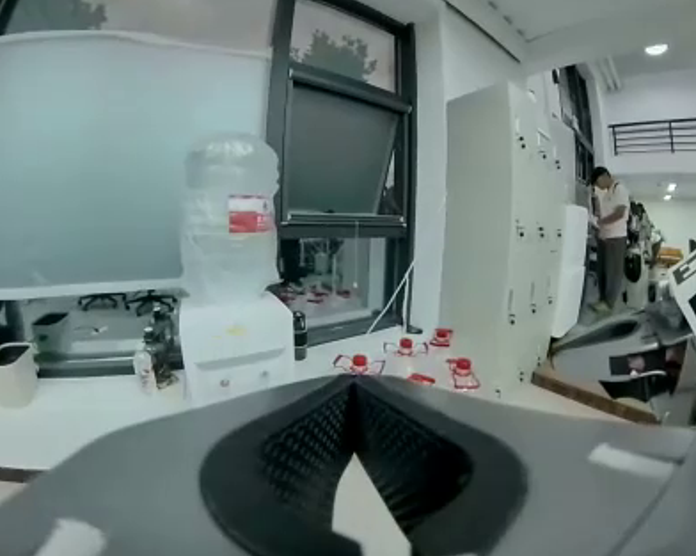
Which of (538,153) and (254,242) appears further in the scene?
(538,153)

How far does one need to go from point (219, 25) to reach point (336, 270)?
159.0 centimetres

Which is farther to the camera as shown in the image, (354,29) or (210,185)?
(354,29)

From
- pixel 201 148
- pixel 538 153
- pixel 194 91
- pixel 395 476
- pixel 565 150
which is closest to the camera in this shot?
pixel 395 476

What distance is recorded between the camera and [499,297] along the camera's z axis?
4.001ft

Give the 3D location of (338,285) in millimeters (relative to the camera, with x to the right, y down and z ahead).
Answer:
(-66, 49, 1799)

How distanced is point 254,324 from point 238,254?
185mm

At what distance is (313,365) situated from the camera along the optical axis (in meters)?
1.33

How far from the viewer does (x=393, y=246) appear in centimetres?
186.0

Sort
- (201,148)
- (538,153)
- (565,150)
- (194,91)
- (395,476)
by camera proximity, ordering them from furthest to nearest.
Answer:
(565,150) > (538,153) > (194,91) > (201,148) > (395,476)

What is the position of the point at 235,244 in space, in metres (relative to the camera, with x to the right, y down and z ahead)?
(-0.288, -0.082, 0.654)

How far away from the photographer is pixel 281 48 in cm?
106.0

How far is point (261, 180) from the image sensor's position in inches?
26.28

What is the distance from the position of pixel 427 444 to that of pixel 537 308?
1.77 m

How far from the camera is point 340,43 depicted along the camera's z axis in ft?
4.28

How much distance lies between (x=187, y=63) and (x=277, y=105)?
1.673 ft

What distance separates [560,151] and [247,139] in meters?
1.96

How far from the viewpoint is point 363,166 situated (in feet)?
5.07

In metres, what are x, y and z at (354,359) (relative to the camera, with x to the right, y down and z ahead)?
(0.026, 0.356, 1.153)

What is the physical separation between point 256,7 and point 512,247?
1.88 m

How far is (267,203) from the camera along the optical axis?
0.70 m

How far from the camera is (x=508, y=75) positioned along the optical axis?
171.0 cm

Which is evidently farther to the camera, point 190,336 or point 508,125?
point 508,125
